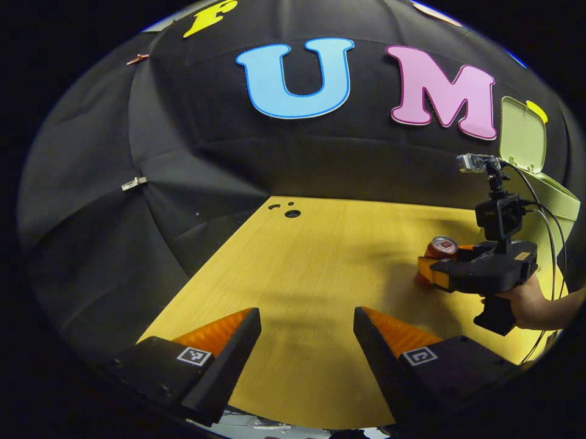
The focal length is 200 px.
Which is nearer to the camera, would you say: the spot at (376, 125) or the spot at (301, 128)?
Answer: spot at (376, 125)
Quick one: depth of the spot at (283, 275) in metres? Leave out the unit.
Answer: 0.40
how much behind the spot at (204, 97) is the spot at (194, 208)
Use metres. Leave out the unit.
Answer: 0.24
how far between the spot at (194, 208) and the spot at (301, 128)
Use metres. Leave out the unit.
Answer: 0.53
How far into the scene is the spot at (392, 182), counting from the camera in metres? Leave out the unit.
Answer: 0.55
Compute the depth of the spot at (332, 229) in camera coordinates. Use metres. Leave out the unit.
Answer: 0.55
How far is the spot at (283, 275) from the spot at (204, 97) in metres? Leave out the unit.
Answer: 0.66
